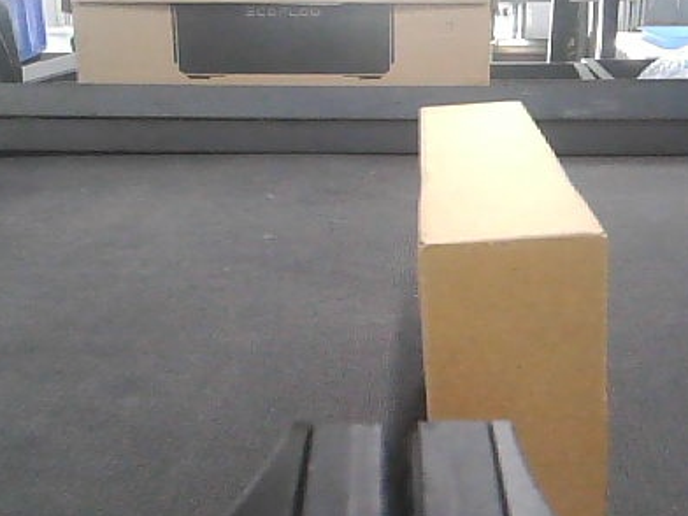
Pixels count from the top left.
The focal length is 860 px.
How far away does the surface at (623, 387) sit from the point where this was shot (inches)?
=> 18.7 inches.
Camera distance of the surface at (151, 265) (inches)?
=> The depth is 27.0 inches.
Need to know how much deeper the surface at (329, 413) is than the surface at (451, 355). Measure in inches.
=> The gap is 7.7 inches.
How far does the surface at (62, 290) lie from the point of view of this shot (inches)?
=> Looks like 25.6 inches.
